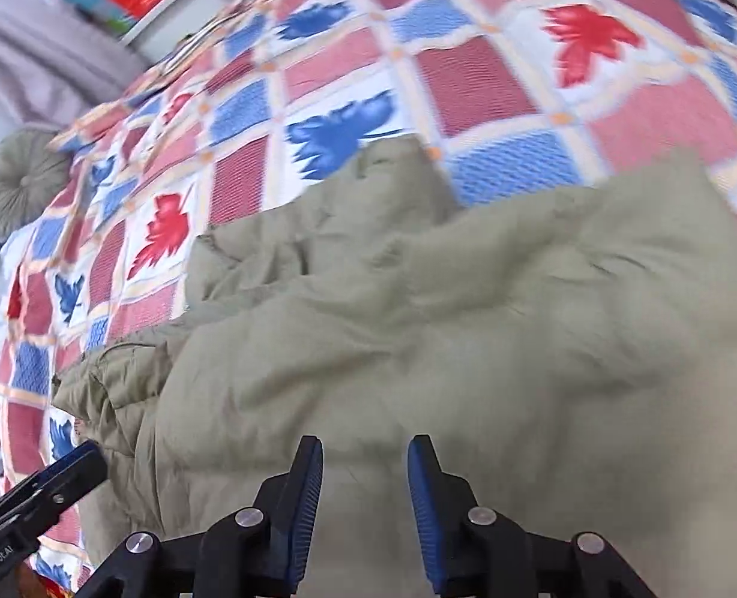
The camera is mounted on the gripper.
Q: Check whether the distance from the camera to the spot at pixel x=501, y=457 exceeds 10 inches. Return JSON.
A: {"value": false}
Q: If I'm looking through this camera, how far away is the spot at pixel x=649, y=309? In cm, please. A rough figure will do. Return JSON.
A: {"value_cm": 16}
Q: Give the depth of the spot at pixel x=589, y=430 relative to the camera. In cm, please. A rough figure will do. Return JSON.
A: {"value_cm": 16}
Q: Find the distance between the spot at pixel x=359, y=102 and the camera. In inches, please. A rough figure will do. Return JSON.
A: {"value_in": 15}
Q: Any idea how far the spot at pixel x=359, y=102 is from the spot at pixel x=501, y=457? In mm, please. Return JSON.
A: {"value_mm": 375}
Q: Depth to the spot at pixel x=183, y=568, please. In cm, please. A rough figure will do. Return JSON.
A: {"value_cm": 5}
